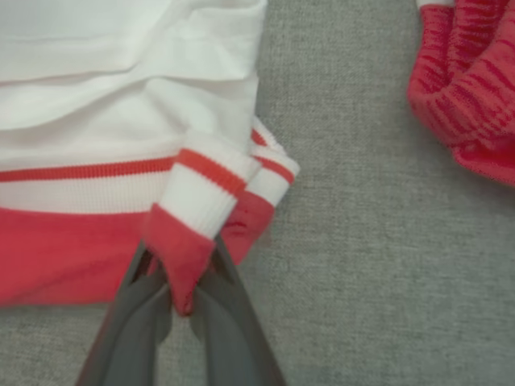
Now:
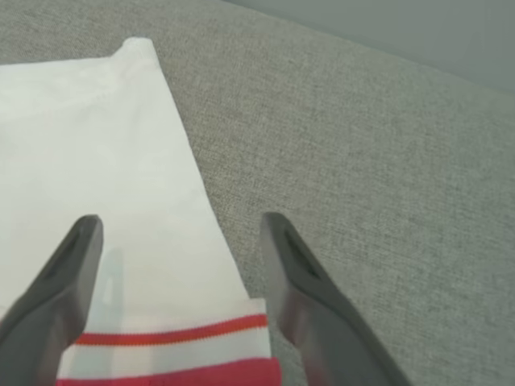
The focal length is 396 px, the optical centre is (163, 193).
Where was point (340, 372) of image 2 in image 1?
on the gripper
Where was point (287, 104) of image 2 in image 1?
out of view
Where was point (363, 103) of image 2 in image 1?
out of view
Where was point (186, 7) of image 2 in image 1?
out of view
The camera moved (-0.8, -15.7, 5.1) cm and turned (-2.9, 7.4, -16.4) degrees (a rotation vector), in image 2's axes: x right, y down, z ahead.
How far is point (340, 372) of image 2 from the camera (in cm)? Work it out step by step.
Match in image 1: it moves with the camera, so can't triangulate
Depth by eye ≈ 6.7 cm
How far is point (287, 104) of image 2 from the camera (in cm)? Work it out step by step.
Match in image 1: out of view, so can't triangulate
Depth by eye ≈ 16.4 cm
